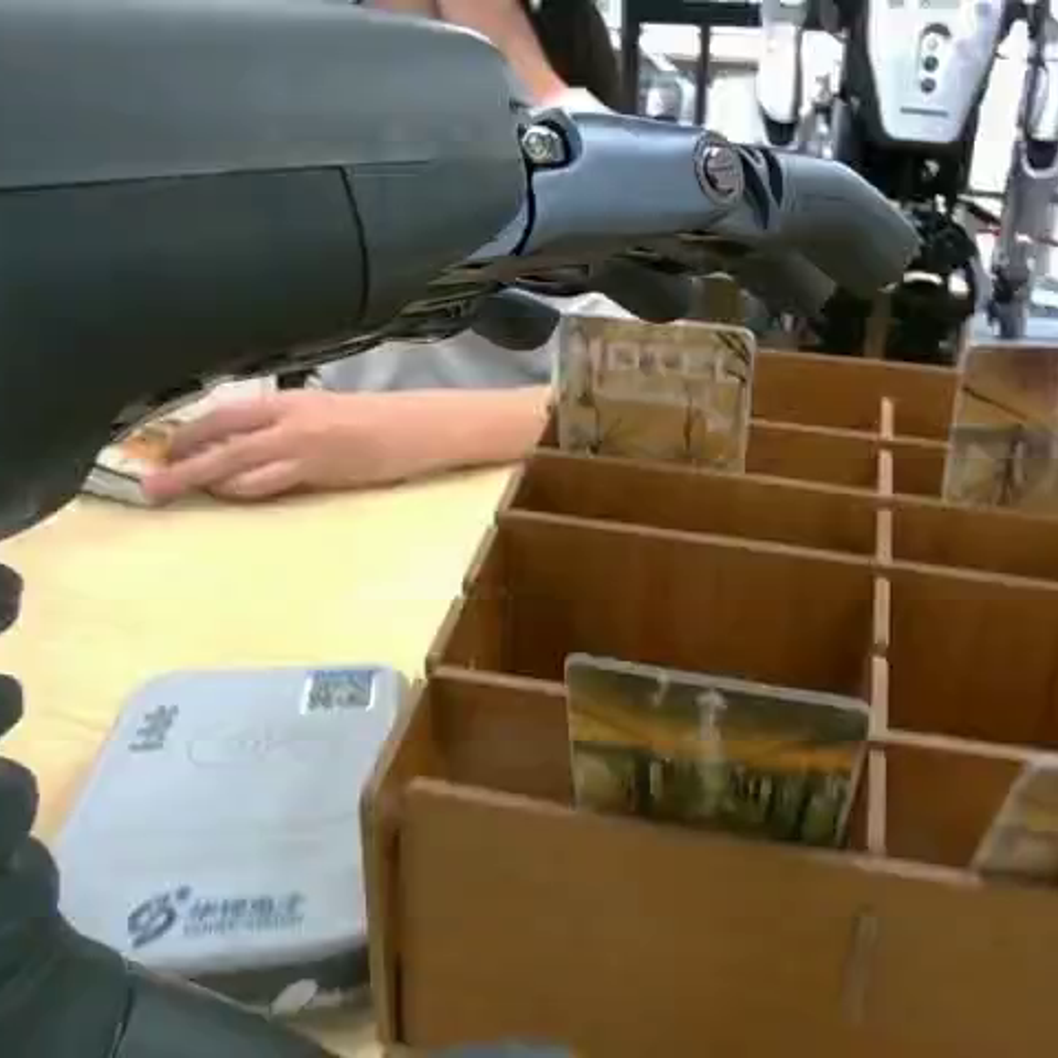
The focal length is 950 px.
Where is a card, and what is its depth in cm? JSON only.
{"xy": [653, 380], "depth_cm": 25.2}
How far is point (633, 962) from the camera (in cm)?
18.8
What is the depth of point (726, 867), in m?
0.178
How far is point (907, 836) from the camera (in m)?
0.199
